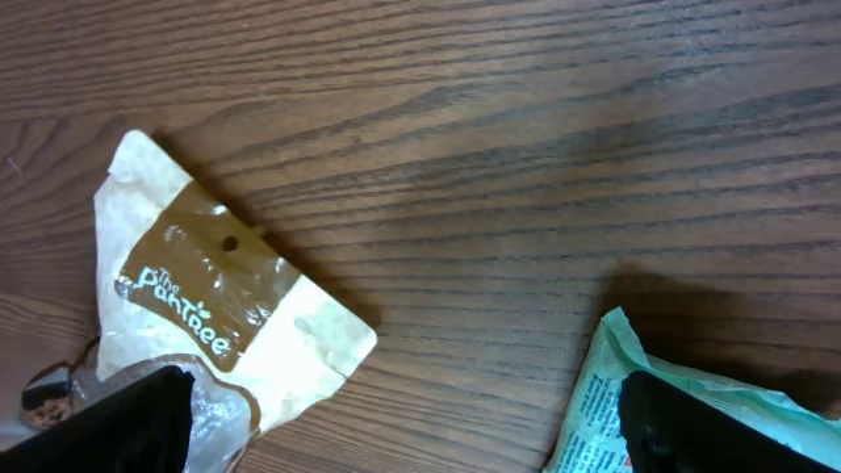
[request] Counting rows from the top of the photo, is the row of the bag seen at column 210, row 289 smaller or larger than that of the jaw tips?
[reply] smaller
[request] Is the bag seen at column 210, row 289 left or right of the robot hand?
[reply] left
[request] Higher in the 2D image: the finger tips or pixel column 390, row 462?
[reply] the finger tips
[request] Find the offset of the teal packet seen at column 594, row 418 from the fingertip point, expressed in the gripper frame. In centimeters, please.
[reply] right by 6.1, down by 4.7, forward by 3.5
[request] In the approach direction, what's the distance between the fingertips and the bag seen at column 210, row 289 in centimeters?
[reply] 11.0
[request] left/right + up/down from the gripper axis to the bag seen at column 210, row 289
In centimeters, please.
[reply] left by 10.4, down by 4.3
